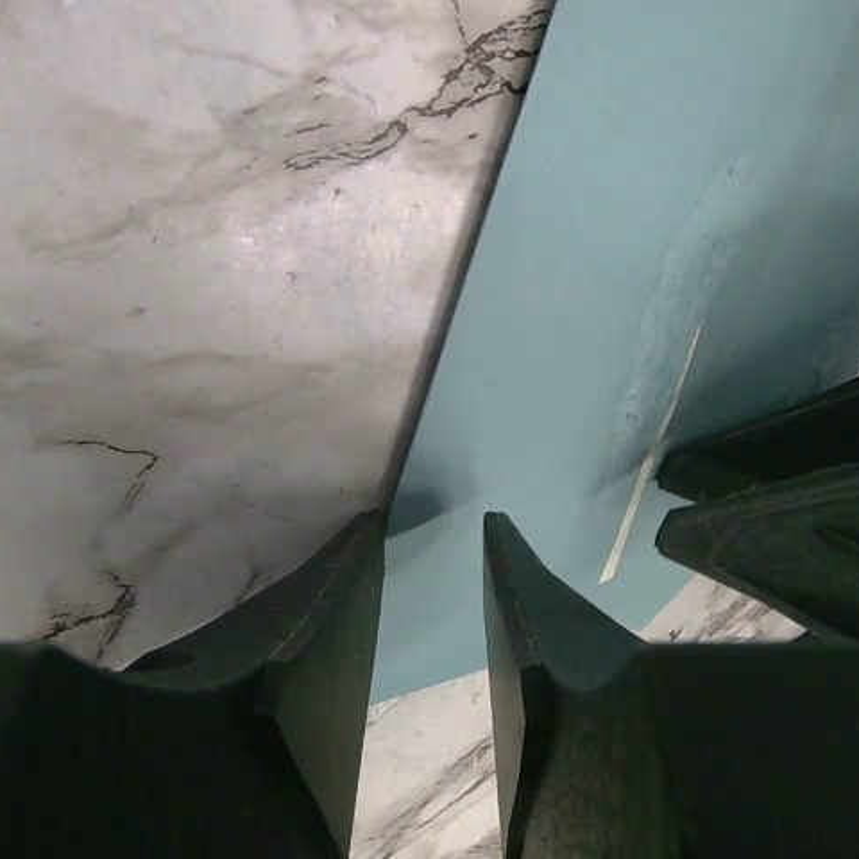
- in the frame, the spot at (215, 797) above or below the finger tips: below
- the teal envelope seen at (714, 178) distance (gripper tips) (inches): 4.1
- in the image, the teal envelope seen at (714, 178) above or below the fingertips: above
